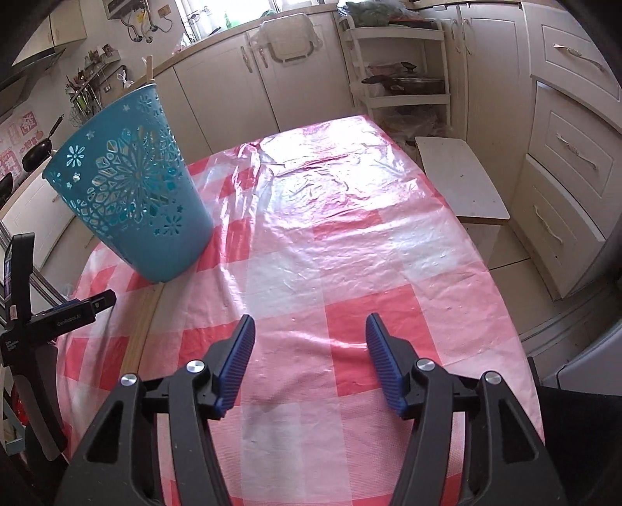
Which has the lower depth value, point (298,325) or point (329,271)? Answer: point (298,325)
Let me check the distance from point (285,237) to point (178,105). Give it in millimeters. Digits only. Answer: 1148
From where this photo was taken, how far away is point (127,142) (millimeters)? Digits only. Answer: 112
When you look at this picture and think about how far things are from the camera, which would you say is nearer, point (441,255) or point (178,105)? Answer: point (441,255)
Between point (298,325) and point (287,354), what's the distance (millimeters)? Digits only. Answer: 19
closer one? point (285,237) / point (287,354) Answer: point (287,354)
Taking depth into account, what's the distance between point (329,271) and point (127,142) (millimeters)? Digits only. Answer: 170
